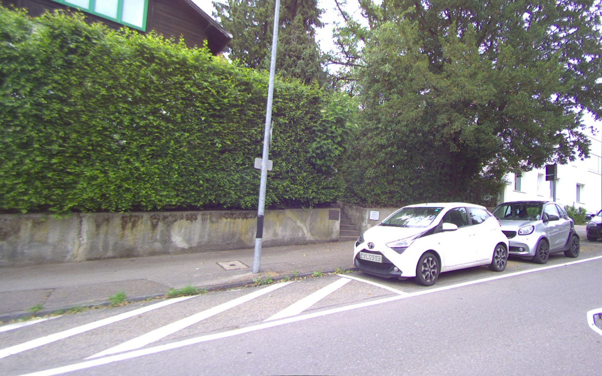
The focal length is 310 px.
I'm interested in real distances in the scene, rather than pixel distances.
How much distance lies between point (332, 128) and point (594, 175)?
39.9m

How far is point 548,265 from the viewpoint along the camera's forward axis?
6.81 m

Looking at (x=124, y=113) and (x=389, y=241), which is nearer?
(x=389, y=241)

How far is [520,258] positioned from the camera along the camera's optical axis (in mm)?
7551

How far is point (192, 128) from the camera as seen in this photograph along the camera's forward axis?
7470 millimetres

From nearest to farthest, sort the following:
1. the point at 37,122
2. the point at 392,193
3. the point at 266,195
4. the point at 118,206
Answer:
the point at 37,122, the point at 118,206, the point at 266,195, the point at 392,193

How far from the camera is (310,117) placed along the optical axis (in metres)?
9.15

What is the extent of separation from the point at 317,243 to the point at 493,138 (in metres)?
5.93

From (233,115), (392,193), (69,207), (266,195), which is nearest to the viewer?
(69,207)

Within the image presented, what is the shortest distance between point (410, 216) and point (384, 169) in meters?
4.40

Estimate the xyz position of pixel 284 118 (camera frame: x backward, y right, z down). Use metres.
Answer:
(-8.70, -0.53, -1.93)

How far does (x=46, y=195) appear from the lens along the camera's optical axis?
6267mm

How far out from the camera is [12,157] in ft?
19.0

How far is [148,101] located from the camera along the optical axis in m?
6.77

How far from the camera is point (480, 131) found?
9458mm

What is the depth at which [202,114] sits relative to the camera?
7.51m

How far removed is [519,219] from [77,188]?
10.3 metres

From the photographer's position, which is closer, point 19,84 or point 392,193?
point 19,84

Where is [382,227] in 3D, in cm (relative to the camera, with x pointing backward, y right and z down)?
(-583, 149, 68)

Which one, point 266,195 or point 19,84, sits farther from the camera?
point 266,195

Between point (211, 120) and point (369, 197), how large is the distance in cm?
613

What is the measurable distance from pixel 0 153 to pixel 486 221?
31.8 feet

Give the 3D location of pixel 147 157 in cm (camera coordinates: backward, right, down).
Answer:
(-698, -352, -71)
